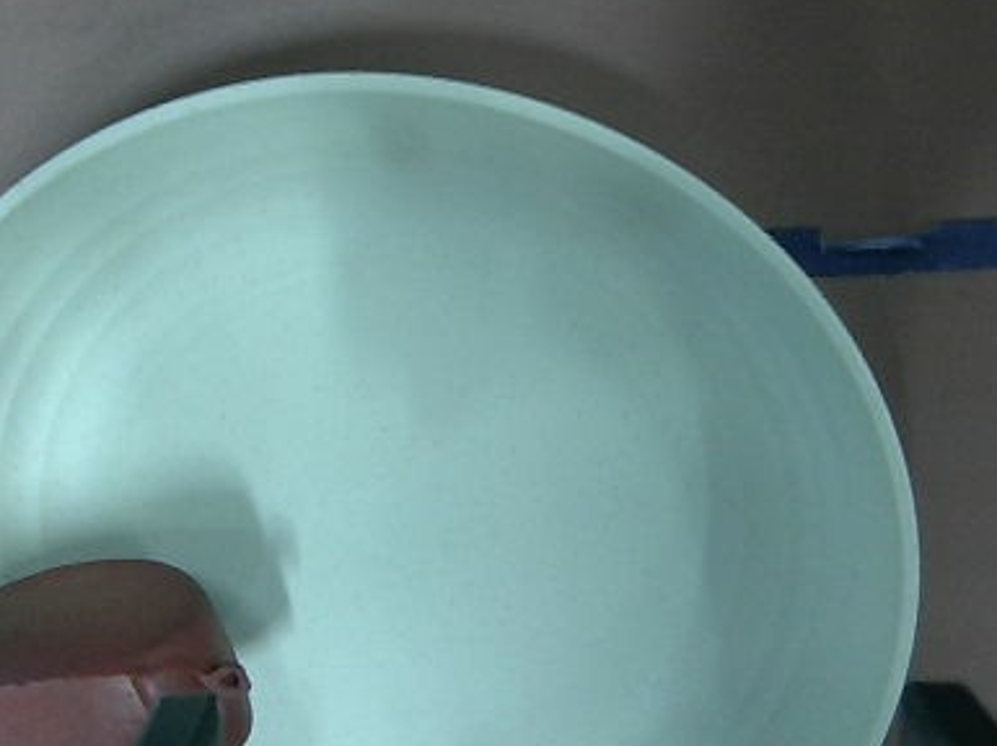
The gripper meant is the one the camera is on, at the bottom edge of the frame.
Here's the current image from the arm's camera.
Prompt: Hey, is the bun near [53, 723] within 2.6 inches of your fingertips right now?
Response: No.

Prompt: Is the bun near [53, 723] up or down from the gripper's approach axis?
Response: Down.

